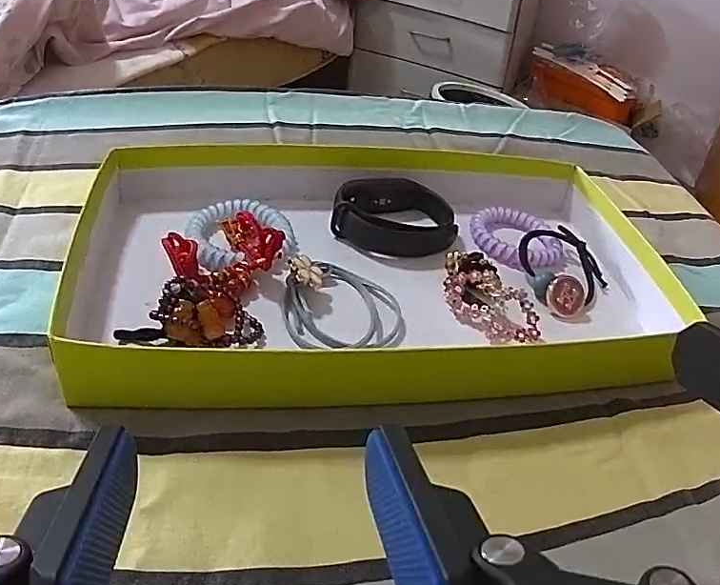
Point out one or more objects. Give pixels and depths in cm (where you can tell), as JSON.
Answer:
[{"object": "pale blue coil tie", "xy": [210, 219]}, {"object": "striped cloth", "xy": [263, 507], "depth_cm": 18.1}, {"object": "purple coil tie", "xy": [506, 217]}, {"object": "pink beaded bracelet", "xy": [491, 300]}, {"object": "lime-green tray", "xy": [358, 373], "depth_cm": 20.5}, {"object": "black fitness band", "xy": [391, 219]}]

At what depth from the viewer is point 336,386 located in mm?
208

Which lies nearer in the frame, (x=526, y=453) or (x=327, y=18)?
(x=526, y=453)

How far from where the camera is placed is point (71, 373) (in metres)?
0.184

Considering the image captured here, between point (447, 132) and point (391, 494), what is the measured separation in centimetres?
36.8

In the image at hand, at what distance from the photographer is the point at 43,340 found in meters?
0.215

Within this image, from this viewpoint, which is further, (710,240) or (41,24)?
(41,24)

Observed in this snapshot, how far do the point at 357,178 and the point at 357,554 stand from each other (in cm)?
21.2

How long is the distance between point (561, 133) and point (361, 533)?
1.315 feet

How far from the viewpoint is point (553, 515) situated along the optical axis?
197 mm

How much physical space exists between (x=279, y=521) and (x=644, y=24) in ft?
5.689

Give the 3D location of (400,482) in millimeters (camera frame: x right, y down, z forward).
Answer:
(8, 34, 101)

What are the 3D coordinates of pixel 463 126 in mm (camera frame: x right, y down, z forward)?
(85, -130, 447)

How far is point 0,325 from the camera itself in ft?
0.706

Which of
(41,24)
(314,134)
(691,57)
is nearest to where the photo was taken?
(314,134)

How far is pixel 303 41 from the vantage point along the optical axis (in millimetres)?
1155

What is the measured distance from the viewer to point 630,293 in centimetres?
30.1

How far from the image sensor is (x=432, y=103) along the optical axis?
0.461 metres
